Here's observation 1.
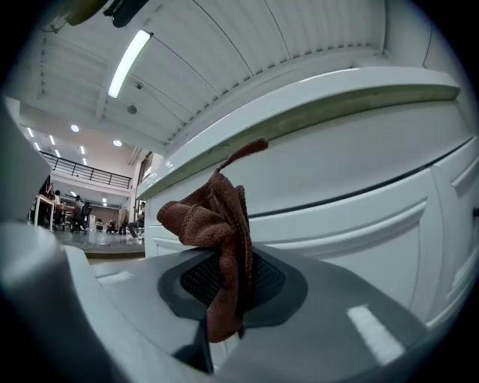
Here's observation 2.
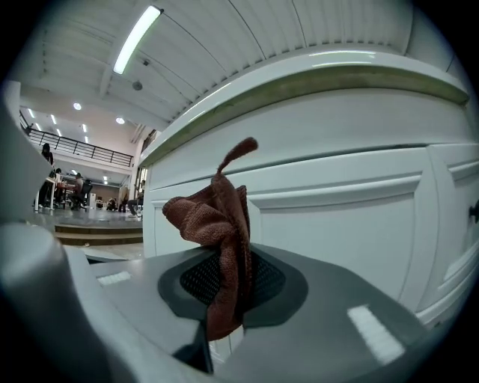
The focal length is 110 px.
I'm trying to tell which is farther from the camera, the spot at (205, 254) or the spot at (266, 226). spot at (266, 226)
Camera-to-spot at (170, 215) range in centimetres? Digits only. 9.4
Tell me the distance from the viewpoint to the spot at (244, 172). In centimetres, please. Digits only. 14.8
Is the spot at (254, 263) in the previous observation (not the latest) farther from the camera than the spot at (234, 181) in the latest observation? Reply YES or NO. NO
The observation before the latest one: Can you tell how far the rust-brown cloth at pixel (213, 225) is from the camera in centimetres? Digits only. 8.9
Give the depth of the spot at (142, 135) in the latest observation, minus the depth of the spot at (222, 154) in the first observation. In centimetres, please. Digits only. 440.5
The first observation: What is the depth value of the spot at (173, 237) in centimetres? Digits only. 21.5
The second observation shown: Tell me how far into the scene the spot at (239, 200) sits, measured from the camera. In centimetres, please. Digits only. 7.7
